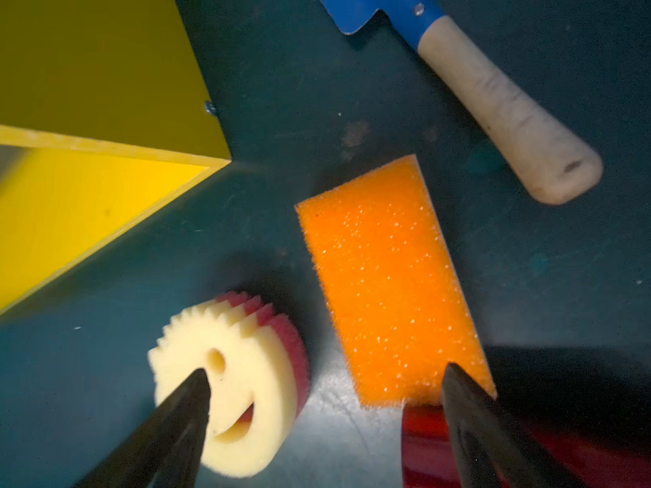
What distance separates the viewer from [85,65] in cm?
11.2

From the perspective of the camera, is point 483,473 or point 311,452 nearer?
point 483,473

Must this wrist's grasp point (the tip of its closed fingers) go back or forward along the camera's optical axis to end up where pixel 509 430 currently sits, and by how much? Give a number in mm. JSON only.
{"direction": "back", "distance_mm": 27}

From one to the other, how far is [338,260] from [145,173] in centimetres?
16.7

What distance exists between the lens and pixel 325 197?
0.489 ft

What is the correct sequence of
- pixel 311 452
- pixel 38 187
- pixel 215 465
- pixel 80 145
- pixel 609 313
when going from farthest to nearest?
1. pixel 38 187
2. pixel 311 452
3. pixel 215 465
4. pixel 609 313
5. pixel 80 145

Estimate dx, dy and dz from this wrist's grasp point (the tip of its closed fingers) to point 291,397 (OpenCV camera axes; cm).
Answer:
(-1.6, 3.9, 6.5)

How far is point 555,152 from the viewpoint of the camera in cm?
10.0

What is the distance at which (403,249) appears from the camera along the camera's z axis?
5.44 inches

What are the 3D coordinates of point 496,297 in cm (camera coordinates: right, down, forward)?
(8.8, 2.5, 14.5)

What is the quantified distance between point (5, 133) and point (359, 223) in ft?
0.460

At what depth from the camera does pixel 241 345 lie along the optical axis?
160 millimetres

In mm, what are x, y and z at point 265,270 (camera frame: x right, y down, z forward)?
(-42, 16, 193)

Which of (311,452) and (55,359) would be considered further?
(55,359)

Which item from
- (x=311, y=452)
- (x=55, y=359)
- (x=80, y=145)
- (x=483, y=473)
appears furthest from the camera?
(x=55, y=359)

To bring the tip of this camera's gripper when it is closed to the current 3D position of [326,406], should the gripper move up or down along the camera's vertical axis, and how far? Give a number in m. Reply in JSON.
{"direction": "down", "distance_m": 0.058}

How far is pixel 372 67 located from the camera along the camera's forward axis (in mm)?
147

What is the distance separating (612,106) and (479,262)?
8.2 cm

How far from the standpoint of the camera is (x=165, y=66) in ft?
0.506

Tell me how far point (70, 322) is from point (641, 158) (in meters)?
0.459

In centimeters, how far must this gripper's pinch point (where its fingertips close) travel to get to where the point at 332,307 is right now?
5.9

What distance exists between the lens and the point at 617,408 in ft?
0.435

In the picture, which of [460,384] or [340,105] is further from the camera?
[340,105]

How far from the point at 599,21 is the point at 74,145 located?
0.223 m

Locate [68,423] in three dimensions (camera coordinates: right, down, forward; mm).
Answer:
(-295, 192, 324)

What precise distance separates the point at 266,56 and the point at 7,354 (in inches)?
19.32

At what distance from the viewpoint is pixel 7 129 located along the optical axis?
0.087 metres
